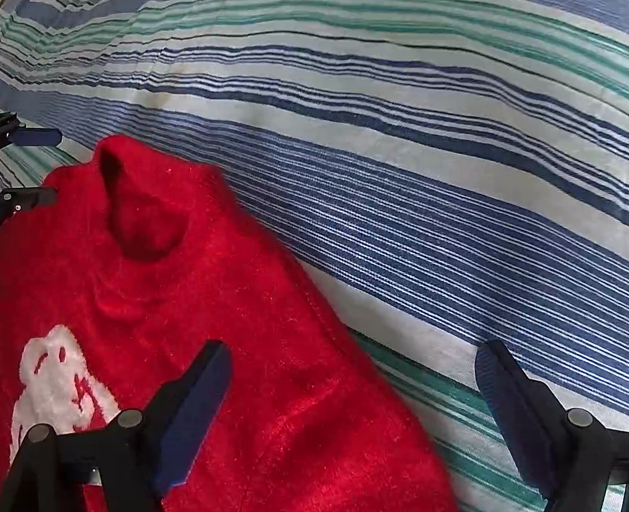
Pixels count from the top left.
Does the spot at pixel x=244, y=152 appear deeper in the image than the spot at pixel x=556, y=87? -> Yes
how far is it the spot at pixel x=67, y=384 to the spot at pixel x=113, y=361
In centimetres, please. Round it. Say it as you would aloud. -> Six centimetres
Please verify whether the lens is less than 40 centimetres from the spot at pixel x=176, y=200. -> Yes
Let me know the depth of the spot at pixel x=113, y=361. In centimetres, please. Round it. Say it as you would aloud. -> Seventeen centimetres
